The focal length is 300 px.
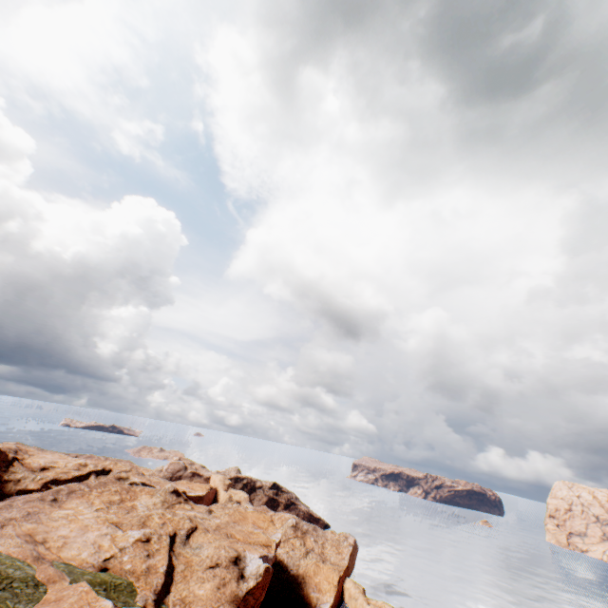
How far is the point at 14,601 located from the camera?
797 inches

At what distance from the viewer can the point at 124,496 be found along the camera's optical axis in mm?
52531

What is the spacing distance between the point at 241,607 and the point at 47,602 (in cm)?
1832

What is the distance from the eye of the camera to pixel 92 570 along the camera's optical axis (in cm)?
2947

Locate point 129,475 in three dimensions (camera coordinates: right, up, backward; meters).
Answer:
(-36.16, -35.57, -63.06)

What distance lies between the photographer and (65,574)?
2614 centimetres

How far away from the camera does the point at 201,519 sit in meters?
47.5

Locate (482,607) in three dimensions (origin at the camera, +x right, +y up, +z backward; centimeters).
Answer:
(3710, -6321, -6331)

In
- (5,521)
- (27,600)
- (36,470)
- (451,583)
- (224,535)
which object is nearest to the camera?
(27,600)

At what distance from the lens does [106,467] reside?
227 ft

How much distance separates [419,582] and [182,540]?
61.3 metres

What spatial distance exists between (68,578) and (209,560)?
14.3 m

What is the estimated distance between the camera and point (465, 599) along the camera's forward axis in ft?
214

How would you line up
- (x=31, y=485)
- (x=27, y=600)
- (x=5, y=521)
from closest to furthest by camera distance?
(x=27, y=600) → (x=5, y=521) → (x=31, y=485)

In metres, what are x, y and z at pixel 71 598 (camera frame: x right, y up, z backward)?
(-16.19, -20.56, -21.19)

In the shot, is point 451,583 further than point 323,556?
Yes

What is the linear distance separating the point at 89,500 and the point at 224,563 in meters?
27.8

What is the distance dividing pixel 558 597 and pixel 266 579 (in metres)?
93.1

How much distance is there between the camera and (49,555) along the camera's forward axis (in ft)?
97.7

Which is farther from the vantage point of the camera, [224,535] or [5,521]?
[224,535]

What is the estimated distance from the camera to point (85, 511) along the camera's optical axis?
43531mm

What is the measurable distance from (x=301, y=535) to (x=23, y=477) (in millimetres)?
53634

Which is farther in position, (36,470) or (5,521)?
(36,470)
